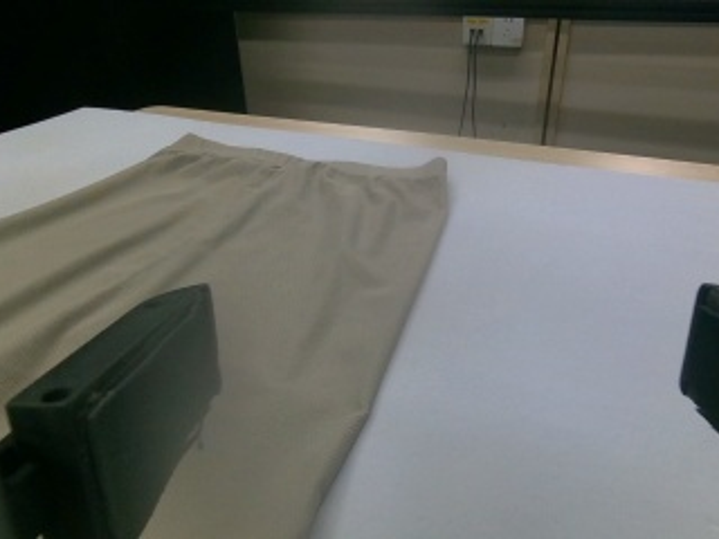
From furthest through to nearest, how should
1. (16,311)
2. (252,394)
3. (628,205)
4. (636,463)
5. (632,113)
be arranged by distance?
1. (632,113)
2. (628,205)
3. (16,311)
4. (252,394)
5. (636,463)

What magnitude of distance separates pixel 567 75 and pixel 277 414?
148.2 centimetres

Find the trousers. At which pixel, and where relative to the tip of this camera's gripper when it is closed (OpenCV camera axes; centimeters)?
[210,259], offset (-11.1, -1.3, 20.3)

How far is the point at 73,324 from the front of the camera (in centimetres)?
27.0

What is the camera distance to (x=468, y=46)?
4.690 feet

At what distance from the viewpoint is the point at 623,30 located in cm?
127.2

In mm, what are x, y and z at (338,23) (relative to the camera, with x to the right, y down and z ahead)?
(-63, -770, 1534)

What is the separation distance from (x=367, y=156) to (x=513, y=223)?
172 mm

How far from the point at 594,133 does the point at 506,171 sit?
1.244 m

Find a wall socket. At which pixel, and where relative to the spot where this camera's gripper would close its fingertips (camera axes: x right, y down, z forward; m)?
[495, 30], offset (0.377, -0.702, 1.270)

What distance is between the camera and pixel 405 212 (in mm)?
345

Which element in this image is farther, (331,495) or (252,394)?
(252,394)

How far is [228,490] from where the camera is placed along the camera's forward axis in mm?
180

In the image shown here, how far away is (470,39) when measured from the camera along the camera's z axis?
1.415 metres

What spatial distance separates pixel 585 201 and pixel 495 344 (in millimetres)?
176

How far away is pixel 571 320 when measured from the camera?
23.8 cm

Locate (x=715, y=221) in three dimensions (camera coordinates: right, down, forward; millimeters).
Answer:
(242, -33, 309)

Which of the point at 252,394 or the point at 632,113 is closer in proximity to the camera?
the point at 252,394

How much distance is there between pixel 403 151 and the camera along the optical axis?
0.452m
